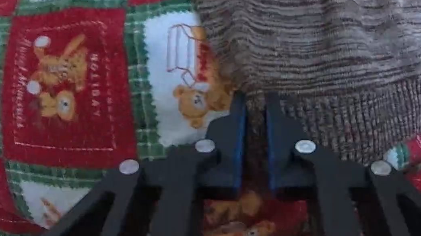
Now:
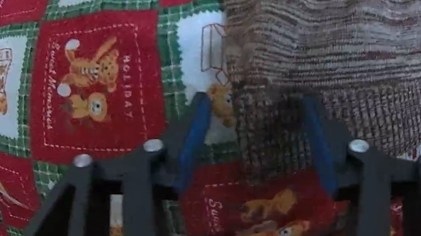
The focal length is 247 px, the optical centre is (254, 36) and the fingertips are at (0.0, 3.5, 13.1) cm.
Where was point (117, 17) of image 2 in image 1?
[86, 15]
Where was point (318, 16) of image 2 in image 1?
[296, 23]
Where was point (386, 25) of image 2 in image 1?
[363, 31]
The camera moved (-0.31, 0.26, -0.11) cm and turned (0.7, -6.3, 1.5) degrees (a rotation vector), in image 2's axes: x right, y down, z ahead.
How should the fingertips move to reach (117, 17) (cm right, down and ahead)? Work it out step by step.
Match in image 1: (86, 15)
Lens distortion: too large to triangulate
Depth ≈ 13.7 cm
Right of the camera ≈ -8.5 cm
Down from the camera ≈ -1.1 cm
From the fingertips = (right, down, depth) − fingertips = (-8.5, -1.1, 13.7) − (0.0, 3.5, 13.1) = (-8.5, -4.6, 0.6) cm
Is that point where the fingertips would close? no
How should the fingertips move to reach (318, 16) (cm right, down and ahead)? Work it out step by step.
Match in image 1: (296, 23)
Lens distortion: small
Corrected for the turn = (296, 23) rotated by (-0.7, 6.3, -1.5) degrees = (324, 24)
Shift in y = 24 − 16 = 8 px, too small to triangulate
Depth ≈ 14.1 cm
Right of the camera ≈ 3.8 cm
Down from the camera ≈ -1.1 cm
From the fingertips = (right, down, depth) − fingertips = (3.8, -1.1, 14.1) − (0.0, 3.5, 13.1) = (3.8, -4.6, 1.0) cm
Is that point where the fingertips would close? no
